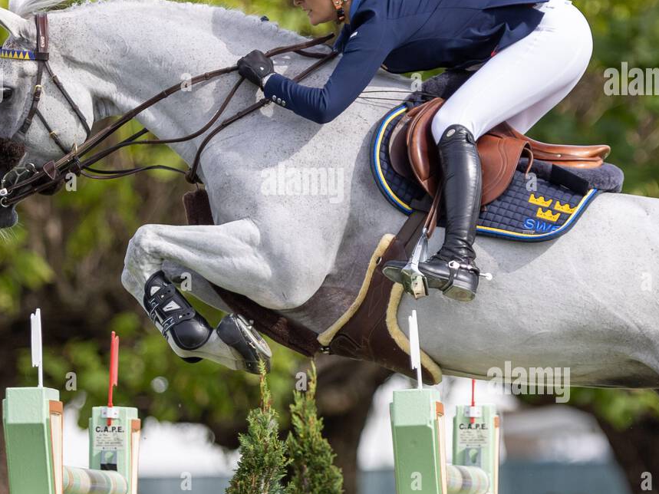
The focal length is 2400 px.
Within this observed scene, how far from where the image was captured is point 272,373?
63.2 ft

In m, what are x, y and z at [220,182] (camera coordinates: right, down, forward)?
(-0.42, -0.25, 9.25)

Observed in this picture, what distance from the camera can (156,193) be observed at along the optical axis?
20371mm

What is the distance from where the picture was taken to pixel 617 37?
786 inches

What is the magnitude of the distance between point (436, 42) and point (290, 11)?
9244mm

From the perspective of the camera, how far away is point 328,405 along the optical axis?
22.4 meters

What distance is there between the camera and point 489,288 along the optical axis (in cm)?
870

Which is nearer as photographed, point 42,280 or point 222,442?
point 42,280

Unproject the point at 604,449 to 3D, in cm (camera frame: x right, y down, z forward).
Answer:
(616, 453, 5401)

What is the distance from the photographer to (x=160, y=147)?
59.0ft

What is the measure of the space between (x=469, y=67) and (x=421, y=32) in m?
0.63

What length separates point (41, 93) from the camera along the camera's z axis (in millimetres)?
9637

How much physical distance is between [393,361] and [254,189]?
0.83m

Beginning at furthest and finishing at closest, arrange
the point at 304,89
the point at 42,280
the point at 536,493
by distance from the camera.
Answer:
1. the point at 536,493
2. the point at 42,280
3. the point at 304,89

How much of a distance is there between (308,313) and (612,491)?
39.2 meters

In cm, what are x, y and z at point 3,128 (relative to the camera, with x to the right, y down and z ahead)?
(-133, -48, 975)

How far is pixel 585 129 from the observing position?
20.6 m

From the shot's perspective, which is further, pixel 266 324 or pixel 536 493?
pixel 536 493

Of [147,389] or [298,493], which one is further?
[147,389]

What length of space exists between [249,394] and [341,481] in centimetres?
1018

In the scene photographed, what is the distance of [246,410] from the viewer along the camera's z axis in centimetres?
2015

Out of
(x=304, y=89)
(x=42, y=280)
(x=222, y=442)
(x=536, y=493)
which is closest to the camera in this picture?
(x=304, y=89)

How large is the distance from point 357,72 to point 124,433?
201 cm
